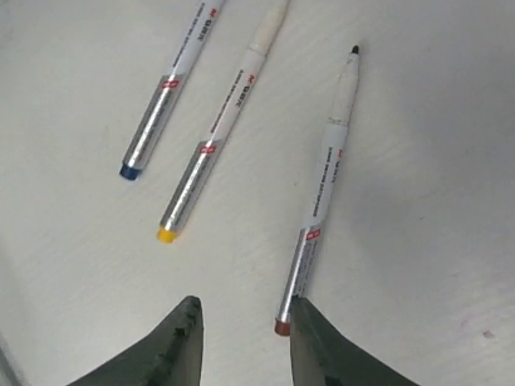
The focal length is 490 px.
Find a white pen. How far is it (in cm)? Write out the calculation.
Position in the image: (334, 135)
Endpoints: (284, 336), (357, 46)
Size in pixels = √((357 − 284)² + (336 − 46)²) = 299 px
Physical size ≈ 13.2 cm
Distance = focal length × physical size / size in pixels = 490 × 13.2 / 299 = 21.6 cm
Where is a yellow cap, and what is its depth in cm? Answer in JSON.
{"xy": [165, 235], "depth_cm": 24.4}
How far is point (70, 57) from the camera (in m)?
0.25
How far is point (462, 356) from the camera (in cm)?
21.4
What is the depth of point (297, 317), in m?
0.13
